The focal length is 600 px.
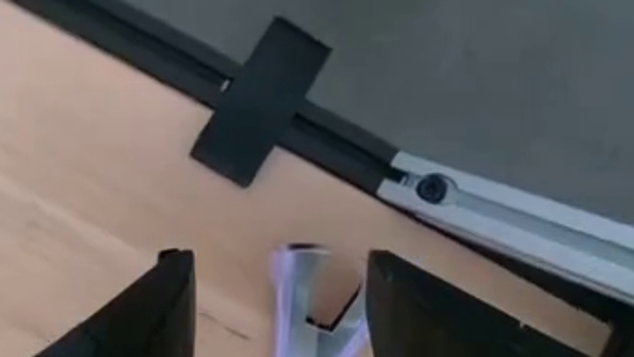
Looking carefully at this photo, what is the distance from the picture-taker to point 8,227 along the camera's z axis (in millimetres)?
205

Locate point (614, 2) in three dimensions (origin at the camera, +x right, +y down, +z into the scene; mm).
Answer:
(119, -71, 260)

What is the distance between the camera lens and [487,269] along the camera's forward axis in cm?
24.1

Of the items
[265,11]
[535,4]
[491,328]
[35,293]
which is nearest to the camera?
[491,328]

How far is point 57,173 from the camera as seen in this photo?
209mm

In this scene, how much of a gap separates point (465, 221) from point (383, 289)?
0.126 m

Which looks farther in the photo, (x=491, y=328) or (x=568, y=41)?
(x=568, y=41)

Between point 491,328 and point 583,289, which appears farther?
point 583,289

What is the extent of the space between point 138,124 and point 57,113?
3.0 centimetres

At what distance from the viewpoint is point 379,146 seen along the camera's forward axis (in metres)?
0.233

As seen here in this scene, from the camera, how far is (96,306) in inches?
8.28

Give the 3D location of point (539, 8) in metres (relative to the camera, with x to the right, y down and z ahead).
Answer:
(0.088, -0.068, 0.253)

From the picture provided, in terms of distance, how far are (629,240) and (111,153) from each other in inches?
6.77

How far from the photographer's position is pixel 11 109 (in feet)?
0.679

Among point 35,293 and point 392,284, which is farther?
point 35,293

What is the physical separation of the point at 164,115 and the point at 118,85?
20 millimetres

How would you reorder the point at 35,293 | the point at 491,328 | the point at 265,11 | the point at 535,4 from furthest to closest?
the point at 535,4 → the point at 265,11 → the point at 35,293 → the point at 491,328

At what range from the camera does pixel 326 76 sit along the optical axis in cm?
23.2

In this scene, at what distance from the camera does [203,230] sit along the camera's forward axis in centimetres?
21.9

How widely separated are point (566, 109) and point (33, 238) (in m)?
0.214

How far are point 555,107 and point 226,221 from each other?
0.139 m

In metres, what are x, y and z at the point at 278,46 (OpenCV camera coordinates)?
(-0.015, -0.049, 0.224)

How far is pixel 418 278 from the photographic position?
0.092m
